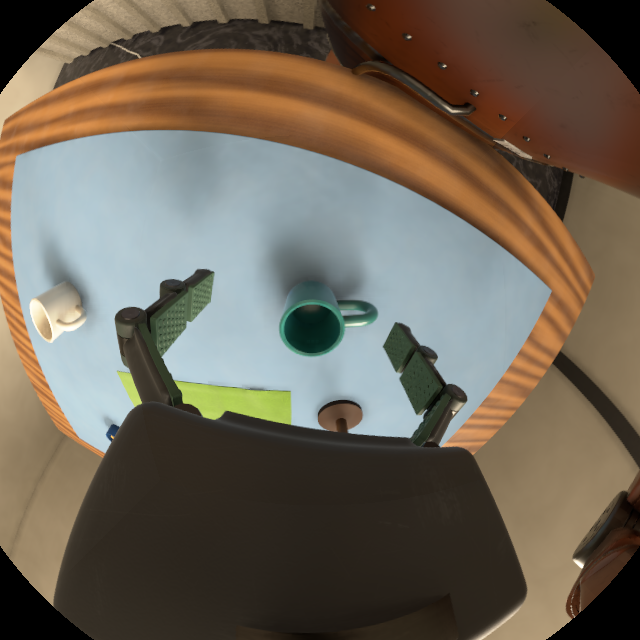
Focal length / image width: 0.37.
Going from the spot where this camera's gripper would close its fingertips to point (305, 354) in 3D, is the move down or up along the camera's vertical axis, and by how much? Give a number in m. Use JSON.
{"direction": "down", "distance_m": 0.037}

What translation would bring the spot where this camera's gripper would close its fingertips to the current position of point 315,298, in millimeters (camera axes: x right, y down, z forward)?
(8, -11, 19)

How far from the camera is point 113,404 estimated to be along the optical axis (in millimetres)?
324

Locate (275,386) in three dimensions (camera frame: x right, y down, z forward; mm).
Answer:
(-59, 89, 303)

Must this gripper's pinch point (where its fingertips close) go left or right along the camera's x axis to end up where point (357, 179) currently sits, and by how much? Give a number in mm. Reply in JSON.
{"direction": "right", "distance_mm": 47}

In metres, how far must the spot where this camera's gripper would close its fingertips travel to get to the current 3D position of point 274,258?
0.085

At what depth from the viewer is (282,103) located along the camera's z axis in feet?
0.526

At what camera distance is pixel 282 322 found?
7.58 inches

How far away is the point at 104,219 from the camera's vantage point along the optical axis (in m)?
0.181

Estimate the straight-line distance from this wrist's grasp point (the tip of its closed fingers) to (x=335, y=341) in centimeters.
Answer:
5.1

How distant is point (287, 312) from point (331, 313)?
0.221 feet

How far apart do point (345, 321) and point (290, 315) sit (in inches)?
2.51

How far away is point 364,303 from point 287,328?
0.078 meters

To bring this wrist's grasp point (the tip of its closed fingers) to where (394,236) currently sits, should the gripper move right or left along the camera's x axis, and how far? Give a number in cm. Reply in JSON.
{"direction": "right", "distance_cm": 8.7}

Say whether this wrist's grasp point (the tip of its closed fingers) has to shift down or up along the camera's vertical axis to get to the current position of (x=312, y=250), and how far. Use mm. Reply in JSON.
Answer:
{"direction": "up", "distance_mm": 62}

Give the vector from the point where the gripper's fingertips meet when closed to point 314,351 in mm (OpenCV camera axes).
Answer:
(6, 35, 42)

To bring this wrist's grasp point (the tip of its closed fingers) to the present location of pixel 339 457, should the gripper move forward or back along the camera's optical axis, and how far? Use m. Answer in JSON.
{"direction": "back", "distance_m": 0.127}

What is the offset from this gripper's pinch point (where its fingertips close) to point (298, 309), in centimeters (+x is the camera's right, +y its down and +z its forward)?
(-1.1, -0.5, 7.7)

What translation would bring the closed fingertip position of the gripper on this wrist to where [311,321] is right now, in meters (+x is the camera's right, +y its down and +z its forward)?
(0.002, 0.008, 0.084)

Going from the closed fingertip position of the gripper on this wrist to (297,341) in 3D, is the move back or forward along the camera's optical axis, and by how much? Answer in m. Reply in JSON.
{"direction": "forward", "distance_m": 0.048}
